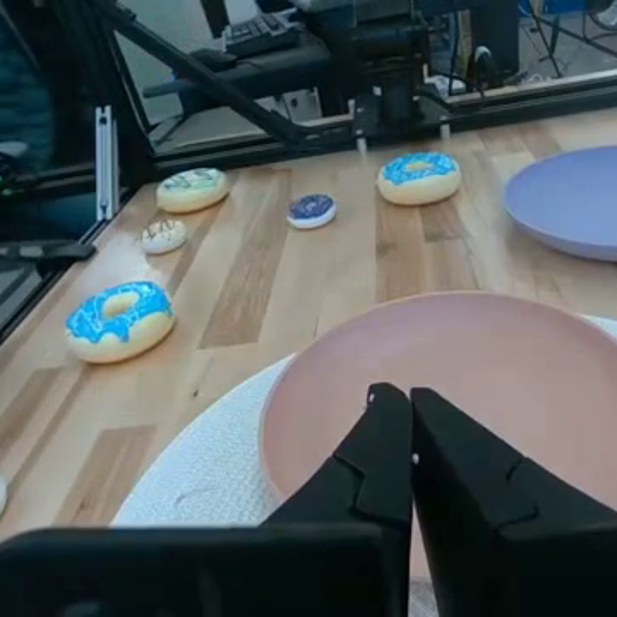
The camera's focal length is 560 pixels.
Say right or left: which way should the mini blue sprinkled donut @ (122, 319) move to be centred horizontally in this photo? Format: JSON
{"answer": "right"}

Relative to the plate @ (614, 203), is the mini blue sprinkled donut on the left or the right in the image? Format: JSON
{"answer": "left"}

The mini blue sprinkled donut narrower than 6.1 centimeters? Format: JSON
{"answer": false}

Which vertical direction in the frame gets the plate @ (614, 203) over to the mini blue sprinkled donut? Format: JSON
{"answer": "down"}

